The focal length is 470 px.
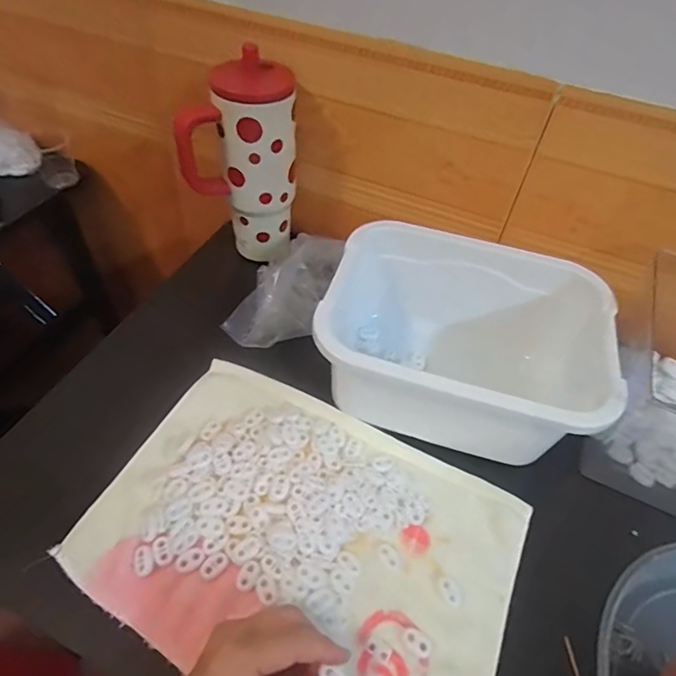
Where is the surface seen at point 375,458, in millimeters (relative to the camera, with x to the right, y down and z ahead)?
(35, 112, 440)

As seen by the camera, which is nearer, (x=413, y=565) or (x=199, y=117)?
(x=413, y=565)

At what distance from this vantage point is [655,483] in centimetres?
44.4

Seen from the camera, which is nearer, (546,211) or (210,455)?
(210,455)

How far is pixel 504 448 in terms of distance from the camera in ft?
1.445

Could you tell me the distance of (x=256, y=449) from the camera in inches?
16.93

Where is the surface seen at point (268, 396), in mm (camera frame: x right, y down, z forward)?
(-72, 60, 488)

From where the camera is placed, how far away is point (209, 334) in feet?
1.963

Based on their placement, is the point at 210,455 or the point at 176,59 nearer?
the point at 210,455

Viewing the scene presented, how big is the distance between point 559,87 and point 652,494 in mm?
384

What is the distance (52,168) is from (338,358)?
60.9cm

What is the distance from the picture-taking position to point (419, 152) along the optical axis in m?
0.506

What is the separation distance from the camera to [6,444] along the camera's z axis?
44.0cm

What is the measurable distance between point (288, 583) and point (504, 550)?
17.9 centimetres

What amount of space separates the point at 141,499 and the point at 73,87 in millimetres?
729

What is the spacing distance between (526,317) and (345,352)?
0.229m

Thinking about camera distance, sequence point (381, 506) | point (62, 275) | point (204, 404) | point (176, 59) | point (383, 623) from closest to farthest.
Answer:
1. point (383, 623)
2. point (381, 506)
3. point (204, 404)
4. point (176, 59)
5. point (62, 275)

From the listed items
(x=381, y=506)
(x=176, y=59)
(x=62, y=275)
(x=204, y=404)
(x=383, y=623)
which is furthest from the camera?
(x=62, y=275)

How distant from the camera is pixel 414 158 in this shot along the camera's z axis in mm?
514

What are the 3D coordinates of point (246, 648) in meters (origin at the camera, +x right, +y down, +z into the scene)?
(-0.055, 0.185, 0.280)

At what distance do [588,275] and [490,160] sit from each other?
0.150m

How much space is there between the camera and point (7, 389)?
887 mm

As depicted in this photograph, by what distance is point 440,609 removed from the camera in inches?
14.26
